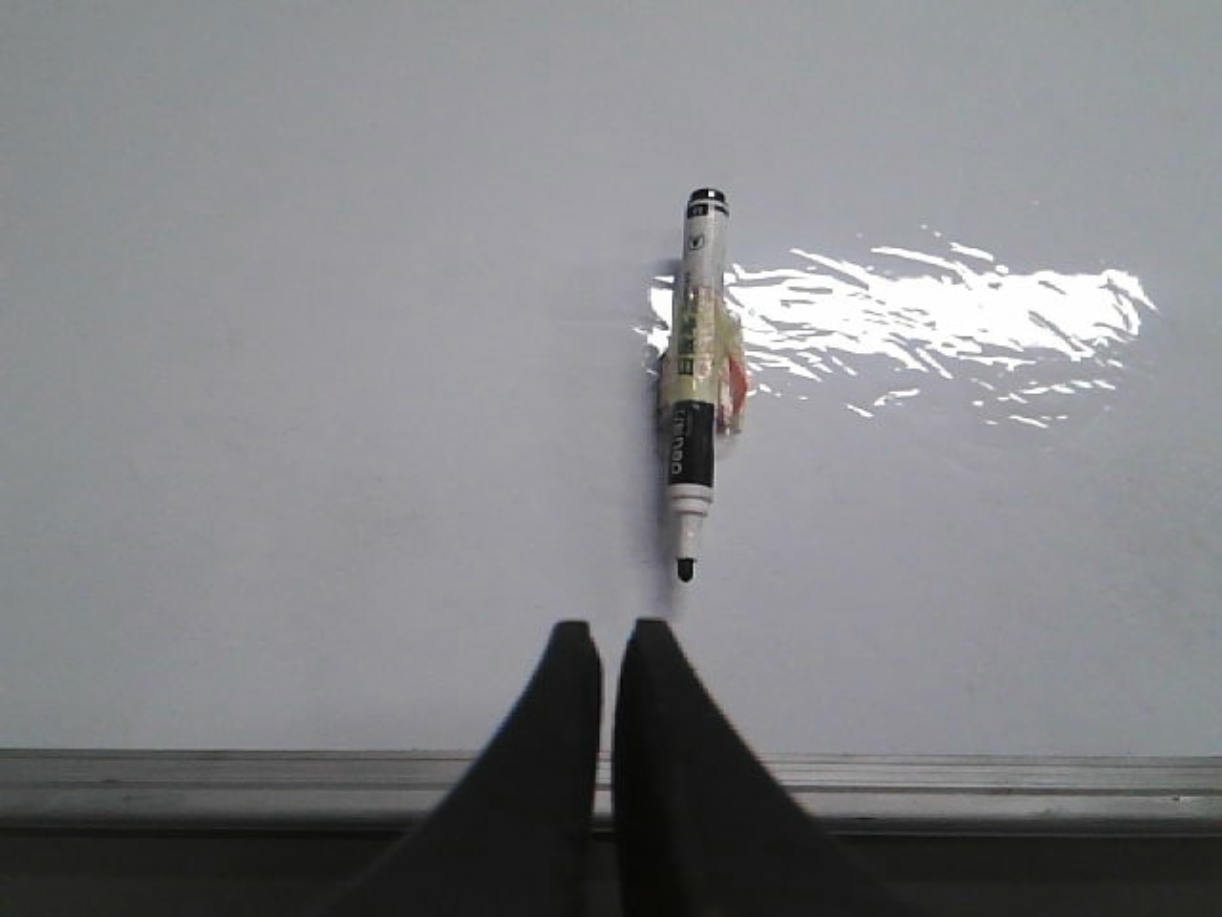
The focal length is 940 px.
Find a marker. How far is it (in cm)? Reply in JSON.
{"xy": [701, 277], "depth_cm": 31.9}
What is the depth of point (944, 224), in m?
0.365
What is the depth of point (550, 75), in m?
0.381
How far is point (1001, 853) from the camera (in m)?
0.296
